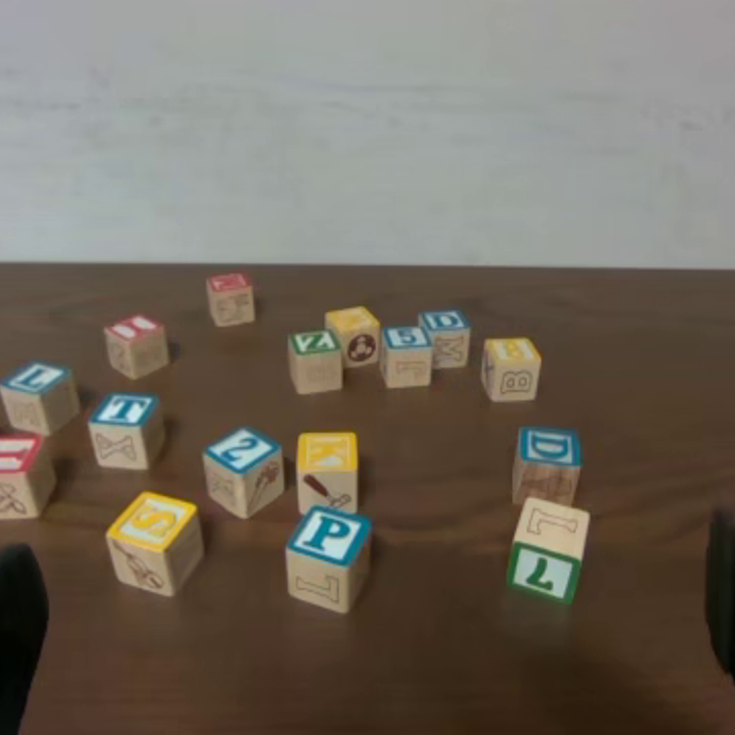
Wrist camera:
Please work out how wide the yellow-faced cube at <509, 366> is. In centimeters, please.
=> 3.6 centimeters
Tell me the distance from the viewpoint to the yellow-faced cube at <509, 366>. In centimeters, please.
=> 42.5 centimeters
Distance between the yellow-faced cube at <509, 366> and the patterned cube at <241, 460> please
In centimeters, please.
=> 18.5 centimeters
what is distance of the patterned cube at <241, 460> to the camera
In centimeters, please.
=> 33.3 centimeters
